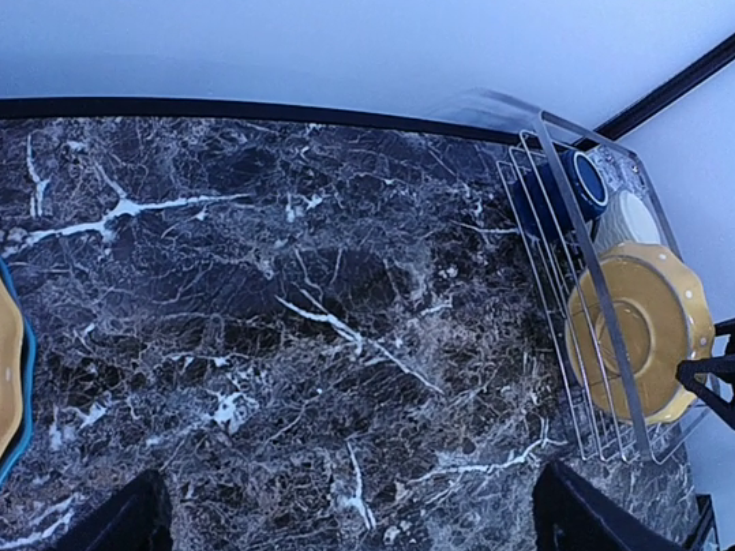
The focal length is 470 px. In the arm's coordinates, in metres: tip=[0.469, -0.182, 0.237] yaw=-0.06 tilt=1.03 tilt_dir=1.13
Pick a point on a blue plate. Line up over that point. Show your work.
Blue plate: pixel (29, 381)
Where the gripper would land: (173, 481)
Gap right in the image ≈ -0.093 m
Gap up in the image ≈ 0.041 m
Image right, in the arm's axes = (cos(yaw), sin(yaw)) = (cos(-0.06), sin(-0.06)) = (0.998, -0.060)
Image up, in the arm's axes = (-sin(yaw), cos(yaw)) = (0.060, 0.998)
Move = gap right × image right + gap up × image up = -0.093 × (0.998, -0.060) + 0.041 × (0.060, 0.998) = (-0.090, 0.046) m
Goal = tip + move = (0.469, -0.182) + (-0.090, 0.046) = (0.379, -0.136) m
Length of the move = √((-0.090)² + 0.046²) = 0.101 m
Lined up before the move (within 0.02 m)? 0.101 ≥ 0.02, so no
